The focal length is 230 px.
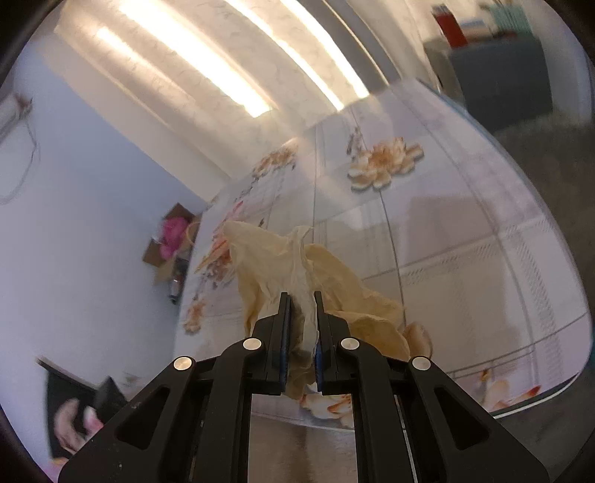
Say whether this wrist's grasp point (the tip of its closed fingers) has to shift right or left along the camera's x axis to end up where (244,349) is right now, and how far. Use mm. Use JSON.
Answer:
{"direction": "left", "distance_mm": 22}

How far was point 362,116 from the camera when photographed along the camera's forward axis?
341 millimetres

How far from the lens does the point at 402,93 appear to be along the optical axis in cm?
30.6

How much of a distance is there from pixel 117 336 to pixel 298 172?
4.449 ft

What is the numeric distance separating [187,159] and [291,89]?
0.670 meters

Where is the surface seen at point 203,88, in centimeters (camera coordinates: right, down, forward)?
(-49.5, -77.5, 85.3)

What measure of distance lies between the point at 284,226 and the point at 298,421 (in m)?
0.239

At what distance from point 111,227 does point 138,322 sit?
608 mm

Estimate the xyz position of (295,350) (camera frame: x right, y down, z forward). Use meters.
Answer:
(-0.004, 0.048, 0.097)

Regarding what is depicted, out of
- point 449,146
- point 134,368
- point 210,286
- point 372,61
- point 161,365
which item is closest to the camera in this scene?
point 449,146

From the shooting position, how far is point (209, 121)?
3.329 ft

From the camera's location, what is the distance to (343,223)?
0.793ft

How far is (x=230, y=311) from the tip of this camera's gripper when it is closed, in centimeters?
19.8

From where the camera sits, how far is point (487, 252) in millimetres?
126

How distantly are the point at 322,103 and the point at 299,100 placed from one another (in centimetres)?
10.7

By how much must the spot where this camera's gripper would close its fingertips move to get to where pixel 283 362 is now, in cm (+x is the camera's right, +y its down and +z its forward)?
(-0.8, 0.4, -5.8)

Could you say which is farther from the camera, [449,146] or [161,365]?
[161,365]

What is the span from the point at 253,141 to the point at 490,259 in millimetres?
1205

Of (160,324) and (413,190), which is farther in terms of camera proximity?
(160,324)

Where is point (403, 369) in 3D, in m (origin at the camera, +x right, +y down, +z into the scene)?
(0.035, 0.044, 0.066)

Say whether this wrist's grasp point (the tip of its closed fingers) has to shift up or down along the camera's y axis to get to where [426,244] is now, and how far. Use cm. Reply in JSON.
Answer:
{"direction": "up", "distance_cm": 3.7}

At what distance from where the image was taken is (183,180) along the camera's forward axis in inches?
41.40

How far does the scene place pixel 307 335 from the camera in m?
0.098

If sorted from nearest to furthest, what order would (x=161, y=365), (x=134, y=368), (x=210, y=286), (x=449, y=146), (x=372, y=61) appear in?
(x=449, y=146) < (x=210, y=286) < (x=372, y=61) < (x=134, y=368) < (x=161, y=365)

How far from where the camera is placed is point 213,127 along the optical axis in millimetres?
1048

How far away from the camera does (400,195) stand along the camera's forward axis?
20.9cm

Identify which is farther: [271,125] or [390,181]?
[271,125]
